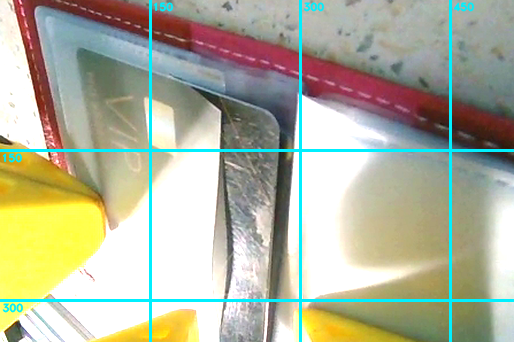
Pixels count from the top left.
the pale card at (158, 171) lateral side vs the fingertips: Left
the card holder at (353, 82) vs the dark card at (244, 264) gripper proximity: The dark card
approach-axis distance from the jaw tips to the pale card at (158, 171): 0.024 m
